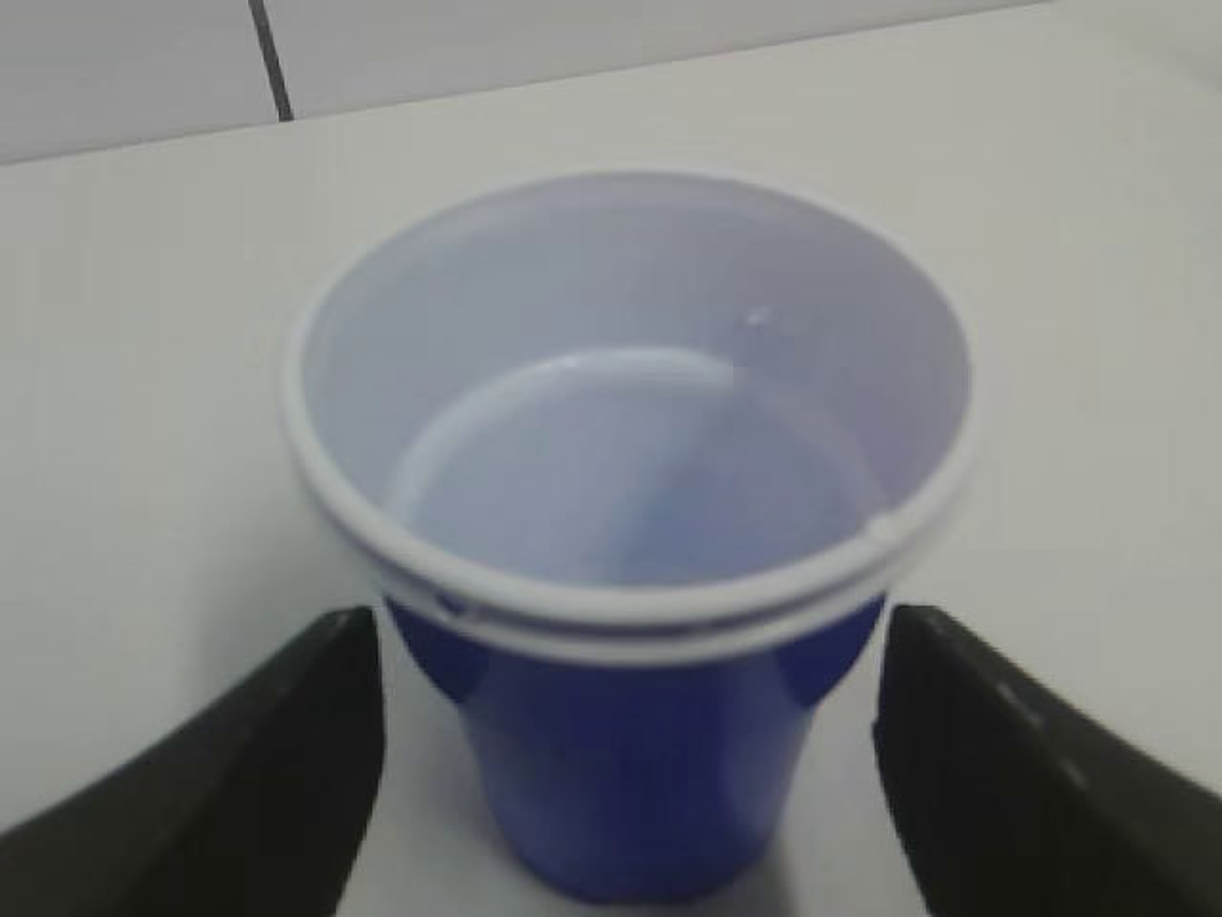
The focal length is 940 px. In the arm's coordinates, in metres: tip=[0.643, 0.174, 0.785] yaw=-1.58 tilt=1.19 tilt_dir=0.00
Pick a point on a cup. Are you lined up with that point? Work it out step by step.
Cup: pixel (676, 482)
Where the gripper would land if lowered straight down: (626, 818)
Error right in the picture: about 0.008 m
Error up in the picture: about 0.031 m
Picture right, in the arm's axes = (cos(yaw), sin(yaw)) = (cos(-1.58), sin(-1.58)) = (-0.009, -1.000)
Picture up, in the arm's axes = (-sin(yaw), cos(yaw)) = (1.000, -0.009)
Move = error right * picture right + error up * picture up = 0.008 * (-0.009, -1.000) + 0.031 * (1.000, -0.009) = (0.031, -0.008) m
Goal = tip + move = (0.643, 0.174) + (0.031, -0.008) = (0.674, 0.166) m
Length of the move = sqrt(0.031^2 + (-0.008)^2) = 0.032 m
Lined up (within 0.02 m)? 0.032 >= 0.02, so no
